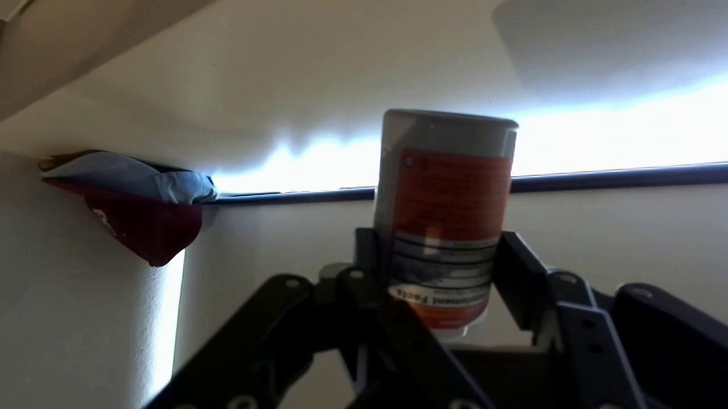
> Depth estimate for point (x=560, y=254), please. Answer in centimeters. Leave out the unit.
45.8
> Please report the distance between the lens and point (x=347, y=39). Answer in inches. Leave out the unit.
10.6
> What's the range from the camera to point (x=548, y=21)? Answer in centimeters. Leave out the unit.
23.8
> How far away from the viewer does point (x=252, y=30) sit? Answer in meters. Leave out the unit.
0.267
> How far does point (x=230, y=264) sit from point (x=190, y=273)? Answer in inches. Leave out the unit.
5.4
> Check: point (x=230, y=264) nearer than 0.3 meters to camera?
nope
